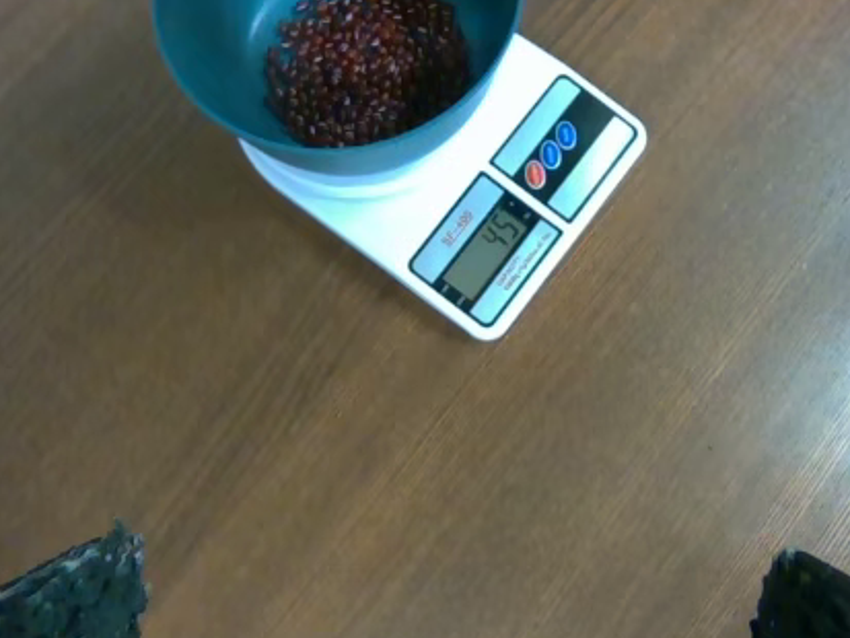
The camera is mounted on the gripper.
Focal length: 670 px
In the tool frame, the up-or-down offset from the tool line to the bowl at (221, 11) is 76 millimetres up.
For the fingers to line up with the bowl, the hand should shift 122 millimetres to the left.
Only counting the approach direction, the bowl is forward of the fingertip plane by 305 millimetres.
